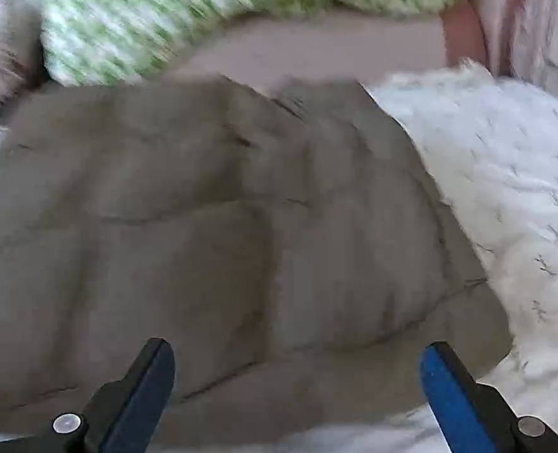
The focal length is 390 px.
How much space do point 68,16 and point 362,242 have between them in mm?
656

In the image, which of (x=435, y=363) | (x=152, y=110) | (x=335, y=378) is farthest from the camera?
(x=152, y=110)

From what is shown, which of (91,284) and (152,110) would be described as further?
(152,110)

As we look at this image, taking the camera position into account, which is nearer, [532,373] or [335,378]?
[335,378]

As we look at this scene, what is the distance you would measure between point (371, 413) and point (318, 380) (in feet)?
0.123

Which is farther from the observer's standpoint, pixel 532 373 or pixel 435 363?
pixel 532 373

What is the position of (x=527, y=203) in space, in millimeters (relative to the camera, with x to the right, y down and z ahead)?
(241, -24, 324)

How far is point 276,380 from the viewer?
16.1 centimetres

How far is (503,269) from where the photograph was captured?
266 millimetres

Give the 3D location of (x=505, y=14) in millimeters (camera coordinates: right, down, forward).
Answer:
(407, -395, 551)

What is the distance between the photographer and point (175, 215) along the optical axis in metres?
0.211

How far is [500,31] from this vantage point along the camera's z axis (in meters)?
0.573

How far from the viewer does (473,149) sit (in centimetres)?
41.3

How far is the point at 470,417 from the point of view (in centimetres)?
7.2

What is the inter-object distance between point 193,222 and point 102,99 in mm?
176

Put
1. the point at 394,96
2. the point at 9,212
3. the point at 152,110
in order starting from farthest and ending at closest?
the point at 394,96
the point at 152,110
the point at 9,212

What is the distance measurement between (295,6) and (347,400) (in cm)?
57.0

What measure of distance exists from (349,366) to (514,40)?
687 mm

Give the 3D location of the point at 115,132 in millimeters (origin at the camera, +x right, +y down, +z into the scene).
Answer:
(-126, -73, 277)

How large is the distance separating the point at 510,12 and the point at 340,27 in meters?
0.326

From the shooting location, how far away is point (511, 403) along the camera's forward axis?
17.9cm

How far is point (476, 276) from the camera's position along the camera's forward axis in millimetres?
183

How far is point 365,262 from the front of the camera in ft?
0.625
